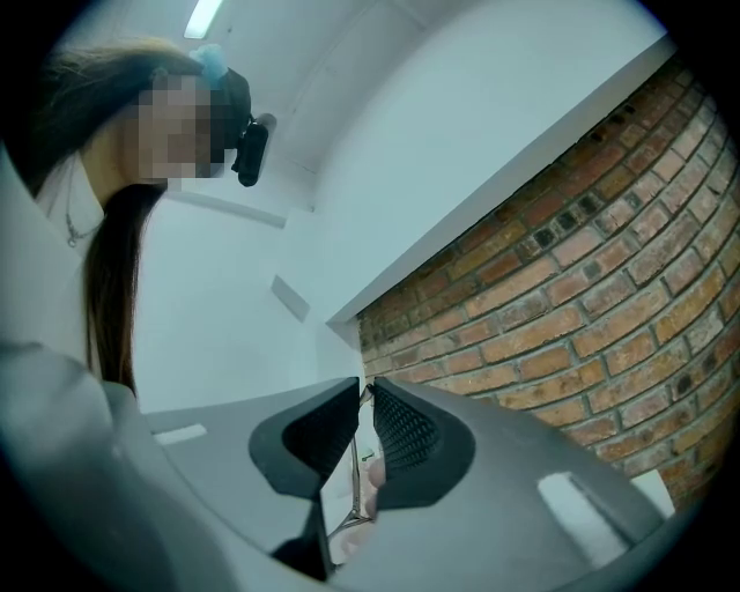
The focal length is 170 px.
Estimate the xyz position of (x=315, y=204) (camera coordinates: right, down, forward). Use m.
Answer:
(-0.428, -0.671, 1.208)

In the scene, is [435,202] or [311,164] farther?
[311,164]

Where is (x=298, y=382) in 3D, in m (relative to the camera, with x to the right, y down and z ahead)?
(-0.283, 0.350, 0.610)

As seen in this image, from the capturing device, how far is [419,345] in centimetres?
52.8

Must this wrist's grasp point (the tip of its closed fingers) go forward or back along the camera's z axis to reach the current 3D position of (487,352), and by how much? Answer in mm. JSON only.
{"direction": "forward", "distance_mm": 257}

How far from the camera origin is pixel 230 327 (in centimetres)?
56.3

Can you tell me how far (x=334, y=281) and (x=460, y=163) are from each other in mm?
587

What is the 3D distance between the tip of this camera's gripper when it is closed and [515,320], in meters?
0.40

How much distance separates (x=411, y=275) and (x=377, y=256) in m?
0.16

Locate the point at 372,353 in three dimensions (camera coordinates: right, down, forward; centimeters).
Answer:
(0.5, 25.1, 69.9)

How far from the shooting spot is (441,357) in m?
0.46

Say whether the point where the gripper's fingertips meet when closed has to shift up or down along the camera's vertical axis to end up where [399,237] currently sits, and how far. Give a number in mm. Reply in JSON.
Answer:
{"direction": "up", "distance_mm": 205}

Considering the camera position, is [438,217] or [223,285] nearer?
[438,217]

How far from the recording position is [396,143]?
1.831 ft

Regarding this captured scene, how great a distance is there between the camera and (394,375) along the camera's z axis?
1.895 ft

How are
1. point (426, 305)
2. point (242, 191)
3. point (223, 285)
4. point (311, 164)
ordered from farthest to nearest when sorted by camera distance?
point (311, 164) → point (242, 191) → point (223, 285) → point (426, 305)

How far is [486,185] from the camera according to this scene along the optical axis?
1.007 feet

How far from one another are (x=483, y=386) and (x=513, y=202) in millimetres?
482

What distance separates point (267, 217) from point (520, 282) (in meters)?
1.19

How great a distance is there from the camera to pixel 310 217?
1.05 m

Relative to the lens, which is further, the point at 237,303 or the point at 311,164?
the point at 311,164

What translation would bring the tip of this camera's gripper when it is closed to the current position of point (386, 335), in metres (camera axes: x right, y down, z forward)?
(0.065, 0.113, 0.547)

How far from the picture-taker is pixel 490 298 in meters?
0.39

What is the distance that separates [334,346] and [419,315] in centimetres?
39.1

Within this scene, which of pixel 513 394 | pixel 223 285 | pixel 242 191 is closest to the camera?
pixel 513 394

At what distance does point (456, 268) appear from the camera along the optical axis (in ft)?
1.57

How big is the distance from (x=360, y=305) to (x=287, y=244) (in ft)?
1.82
